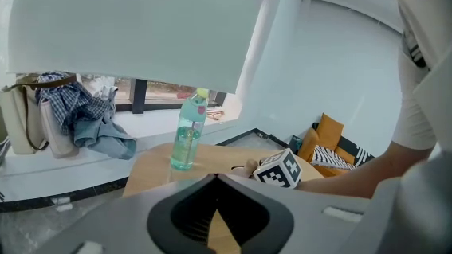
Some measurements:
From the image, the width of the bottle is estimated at 69 mm.
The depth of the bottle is 314 mm.
